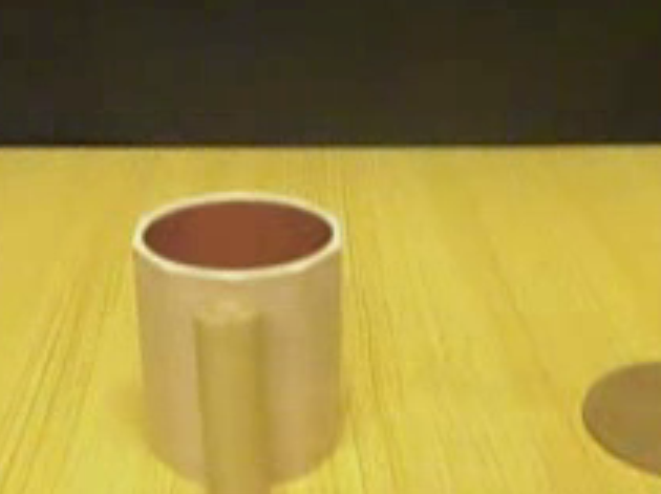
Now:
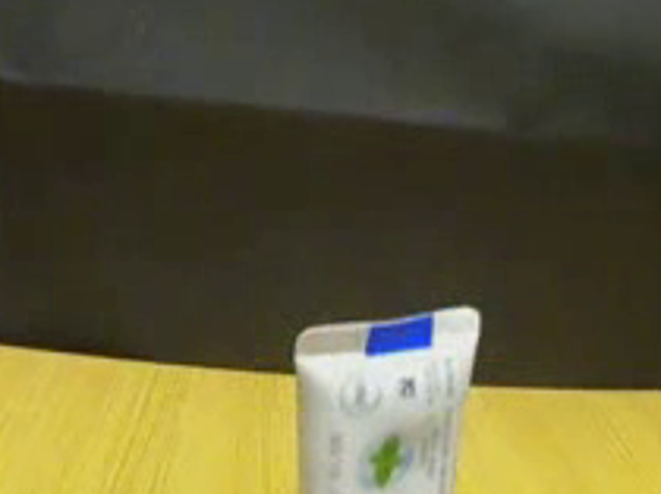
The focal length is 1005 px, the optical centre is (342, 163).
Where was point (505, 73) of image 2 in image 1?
out of view
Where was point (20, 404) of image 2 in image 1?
[32, 185]
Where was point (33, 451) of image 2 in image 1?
[40, 213]
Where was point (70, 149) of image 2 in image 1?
out of view
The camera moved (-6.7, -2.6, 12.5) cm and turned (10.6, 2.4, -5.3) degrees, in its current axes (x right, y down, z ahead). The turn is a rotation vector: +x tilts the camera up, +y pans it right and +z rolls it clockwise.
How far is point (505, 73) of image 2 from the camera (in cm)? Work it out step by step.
Same point in image 1: out of view, so can't triangulate
Depth by eye ≈ 52.6 cm
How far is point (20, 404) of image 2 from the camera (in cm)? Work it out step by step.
Same point in image 1: (32, 185)
Lens distortion: too large to triangulate
Depth by eye ≈ 46.4 cm
